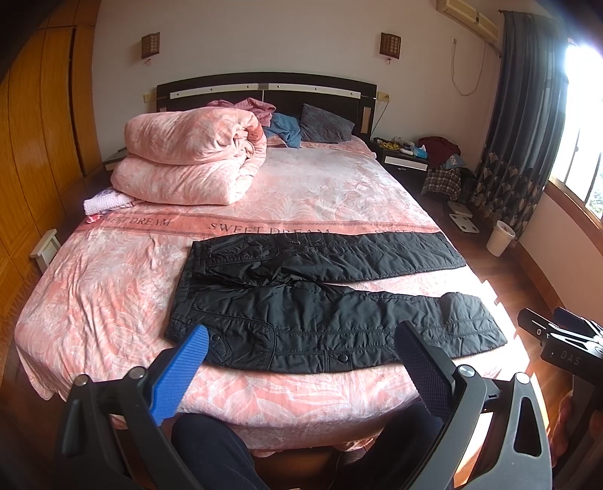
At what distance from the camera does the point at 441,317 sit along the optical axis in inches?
20.28

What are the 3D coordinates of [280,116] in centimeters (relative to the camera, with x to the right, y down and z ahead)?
(-15.1, -104.3, 150.4)

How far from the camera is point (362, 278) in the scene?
597 millimetres

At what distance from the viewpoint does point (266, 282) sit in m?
0.553

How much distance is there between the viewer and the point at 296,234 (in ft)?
2.339

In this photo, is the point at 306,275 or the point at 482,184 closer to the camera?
the point at 306,275

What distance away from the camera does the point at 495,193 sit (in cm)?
173.0

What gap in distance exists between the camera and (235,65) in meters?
1.354

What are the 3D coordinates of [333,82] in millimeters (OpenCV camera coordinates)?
(273, -1440, 1511)

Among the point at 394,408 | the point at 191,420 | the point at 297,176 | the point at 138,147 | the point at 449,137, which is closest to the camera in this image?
the point at 191,420

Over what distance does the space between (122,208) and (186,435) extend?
3.102 ft

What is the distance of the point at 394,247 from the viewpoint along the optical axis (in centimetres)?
71.2

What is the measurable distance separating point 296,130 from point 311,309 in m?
1.430

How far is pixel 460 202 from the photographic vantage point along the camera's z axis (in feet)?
7.061

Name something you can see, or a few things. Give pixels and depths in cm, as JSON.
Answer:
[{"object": "pink bed", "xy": [113, 287], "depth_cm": 50.0}, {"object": "rolled pink duvet", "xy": [192, 155], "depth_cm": 73.1}, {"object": "headboard", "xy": [264, 91], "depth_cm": 151.0}]

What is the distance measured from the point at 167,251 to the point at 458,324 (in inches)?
33.82

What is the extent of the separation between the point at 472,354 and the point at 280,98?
199.2 centimetres

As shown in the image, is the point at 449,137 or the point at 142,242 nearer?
the point at 142,242
